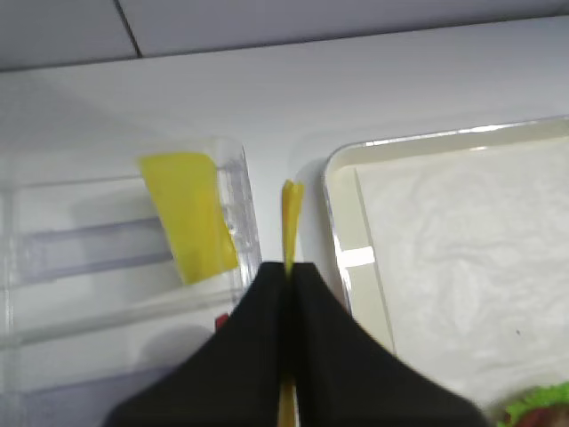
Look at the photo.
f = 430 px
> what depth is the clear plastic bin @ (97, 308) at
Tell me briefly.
Along the camera's viewing axis, the clear plastic bin @ (97, 308) is 0.311m out.
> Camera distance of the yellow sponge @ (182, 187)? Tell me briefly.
From the lens, the yellow sponge @ (182, 187) is about 0.262m away.
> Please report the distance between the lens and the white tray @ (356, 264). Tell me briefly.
In this image, the depth of the white tray @ (356, 264) is roughly 0.330m.
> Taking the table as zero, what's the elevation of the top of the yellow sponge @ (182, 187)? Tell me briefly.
Measured up from the table, the highest point of the yellow sponge @ (182, 187) is at 0.080m.
